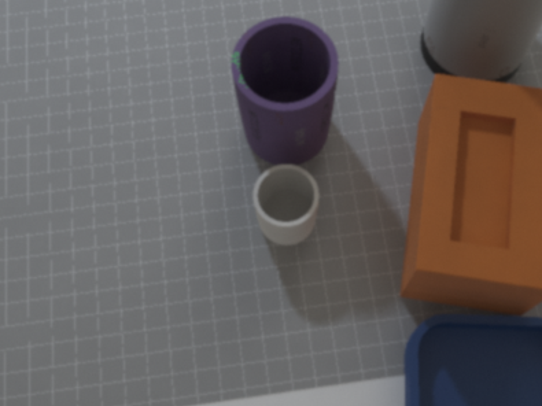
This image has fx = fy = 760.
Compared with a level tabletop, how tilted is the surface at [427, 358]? 0°
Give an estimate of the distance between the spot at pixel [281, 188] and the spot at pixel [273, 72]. 7.2 centimetres
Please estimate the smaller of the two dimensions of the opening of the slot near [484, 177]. 3.1 centimetres
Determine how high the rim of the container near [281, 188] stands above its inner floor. 3.5 centimetres
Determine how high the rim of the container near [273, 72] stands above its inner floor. 7.9 centimetres
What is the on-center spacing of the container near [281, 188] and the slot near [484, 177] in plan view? 10.6 centimetres
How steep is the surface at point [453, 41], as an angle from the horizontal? 90°
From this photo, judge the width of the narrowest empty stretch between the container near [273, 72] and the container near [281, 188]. 1.4 centimetres
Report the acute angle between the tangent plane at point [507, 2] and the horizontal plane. 90°
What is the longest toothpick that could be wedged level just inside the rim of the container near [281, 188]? 3.2 centimetres
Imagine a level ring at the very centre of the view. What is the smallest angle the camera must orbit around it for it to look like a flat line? 71°
